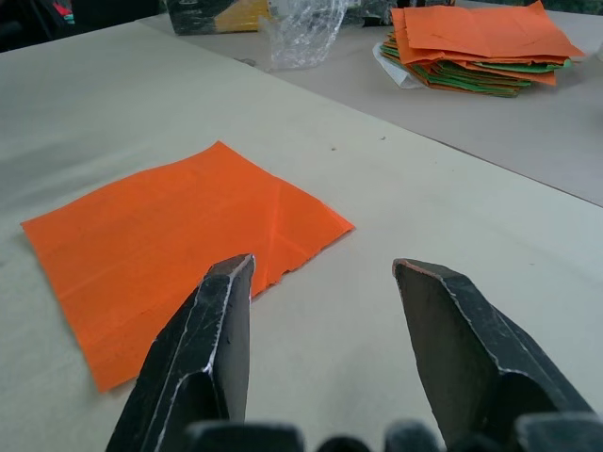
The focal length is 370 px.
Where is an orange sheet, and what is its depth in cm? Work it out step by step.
Location: (124, 253)
Edge pixels: (62, 307), (306, 193)
Span in pixels = √((306 − 62)² + (307 − 193)²) = 269 px
Actual span ≈ 15.0 cm
Distance from the camera = focal length × actual span / span in pixels = 370 × 15.0 / 269 = 20.6 cm
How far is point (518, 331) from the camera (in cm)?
6.4
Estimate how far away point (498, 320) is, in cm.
6.6
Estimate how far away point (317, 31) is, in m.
0.430
